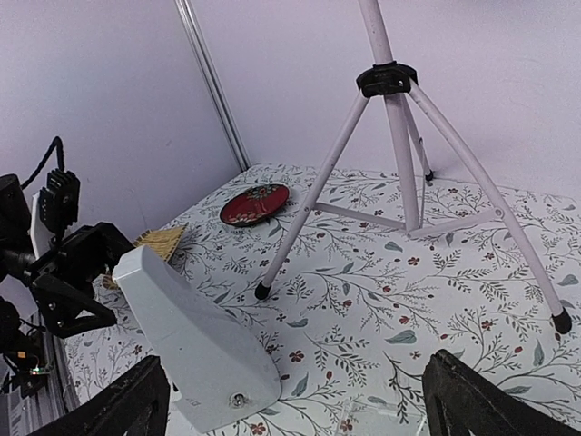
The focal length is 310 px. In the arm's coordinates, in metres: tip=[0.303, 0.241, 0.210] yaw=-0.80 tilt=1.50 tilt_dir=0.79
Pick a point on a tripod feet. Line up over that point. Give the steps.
Tripod feet: pixel (260, 292)
Where the gripper would land: below the picture
Error right in the picture ≈ -0.105 m
Error up in the picture ≈ 0.258 m
Picture right, in the arm's axes = (cos(yaw), sin(yaw)) = (cos(-0.80), sin(-0.80)) = (0.697, -0.717)
Picture up, in the arm's axes = (-sin(yaw), cos(yaw)) = (0.717, 0.697)
Move = error right · picture right + error up · picture up = -0.105 · (0.697, -0.717) + 0.258 · (0.717, 0.697) = (0.112, 0.255) m
Goal = tip + move = (0.303, 0.241) + (0.112, 0.255) = (0.415, 0.496) m
Distance to move = √(0.112² + 0.255²) = 0.279 m
Lined up before moving (within 0.02 m)? 0.279 ≥ 0.02, so no
